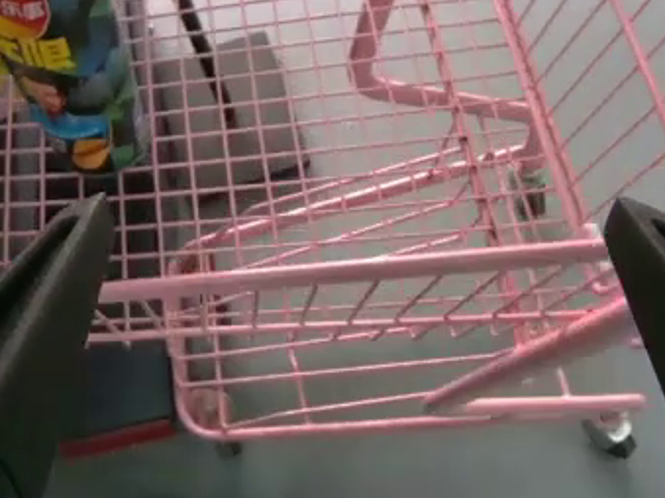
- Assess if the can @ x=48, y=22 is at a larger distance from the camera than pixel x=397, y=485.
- No
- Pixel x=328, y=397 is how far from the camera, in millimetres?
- Roughly 948 millimetres
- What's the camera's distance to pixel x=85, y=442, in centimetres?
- Roughly 85.4 centimetres
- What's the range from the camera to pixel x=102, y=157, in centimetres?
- Roughly 42.1 centimetres
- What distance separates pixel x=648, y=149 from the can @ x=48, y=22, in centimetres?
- Roughly 105.7 centimetres
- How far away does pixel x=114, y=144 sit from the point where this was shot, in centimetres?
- Roughly 41.4 centimetres
